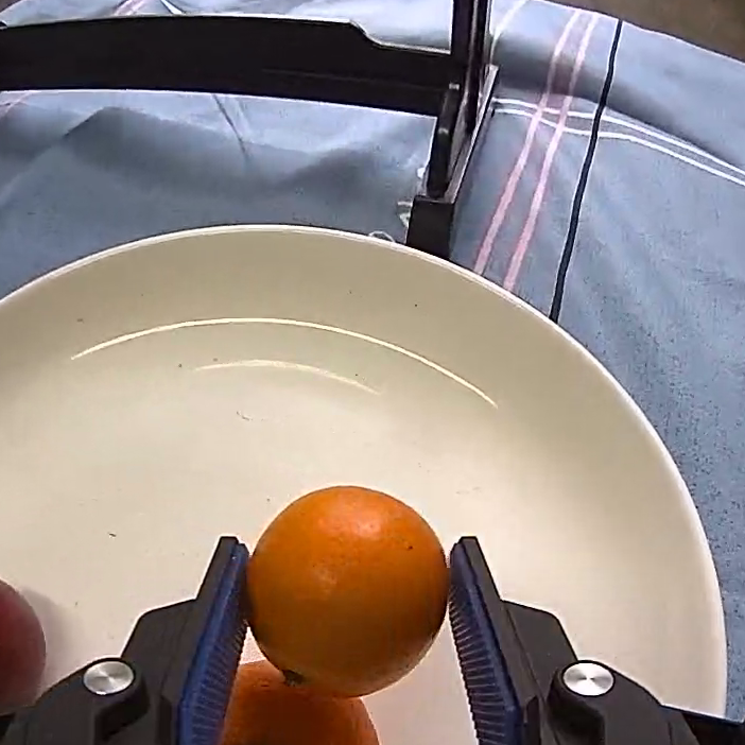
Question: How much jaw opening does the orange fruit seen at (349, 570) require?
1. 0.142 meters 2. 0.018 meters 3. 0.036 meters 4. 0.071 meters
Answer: 3.

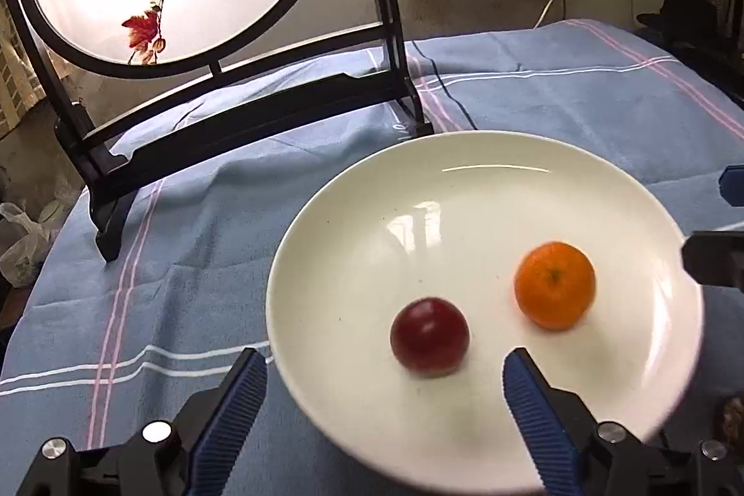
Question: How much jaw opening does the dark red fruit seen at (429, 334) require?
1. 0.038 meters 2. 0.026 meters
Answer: 1.

